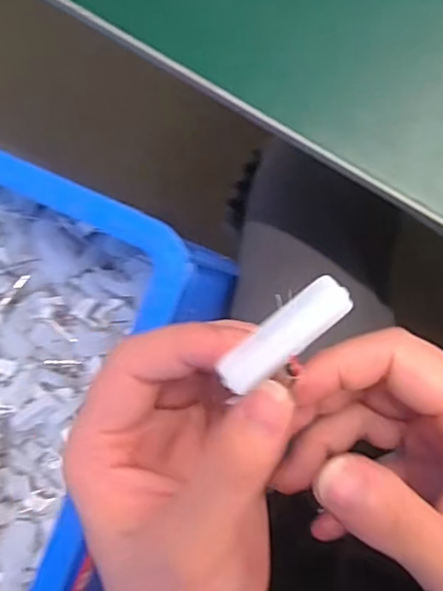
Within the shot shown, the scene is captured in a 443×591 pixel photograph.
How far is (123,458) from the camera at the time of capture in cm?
19.3

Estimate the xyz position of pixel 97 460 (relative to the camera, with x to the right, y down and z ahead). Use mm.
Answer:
(-39, 54, 191)

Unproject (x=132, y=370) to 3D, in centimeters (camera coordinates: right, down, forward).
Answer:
(-2.6, 2.4, 18.4)

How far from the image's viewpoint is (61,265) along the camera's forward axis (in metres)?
0.542

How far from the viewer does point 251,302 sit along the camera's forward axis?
0.514m

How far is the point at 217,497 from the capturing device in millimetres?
170

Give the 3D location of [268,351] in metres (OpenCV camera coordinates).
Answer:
(0.014, 0.017, 0.165)

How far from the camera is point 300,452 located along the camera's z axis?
21.8 centimetres

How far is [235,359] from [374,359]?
5.0cm

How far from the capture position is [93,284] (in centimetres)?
53.5

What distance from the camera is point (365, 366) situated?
188 mm

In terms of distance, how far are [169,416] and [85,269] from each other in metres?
0.352

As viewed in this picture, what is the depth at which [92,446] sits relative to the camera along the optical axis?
0.192m

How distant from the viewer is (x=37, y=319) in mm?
546
